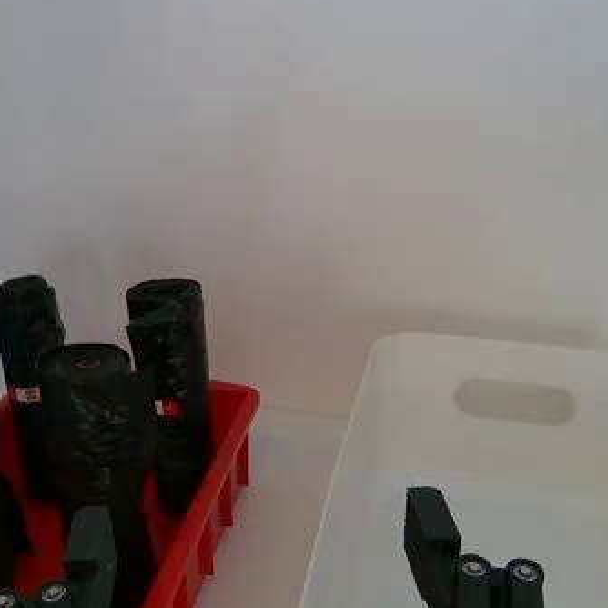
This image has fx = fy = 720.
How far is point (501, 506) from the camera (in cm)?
48.7
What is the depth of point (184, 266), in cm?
60.4
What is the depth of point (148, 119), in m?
0.56
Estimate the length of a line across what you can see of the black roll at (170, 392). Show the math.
Actual size ~ 15.7 cm
Edge pixels: (162, 281), (180, 513)
Size in pixels = sqrt((180 - 162)**2 + (513 - 281)**2) = 233 px
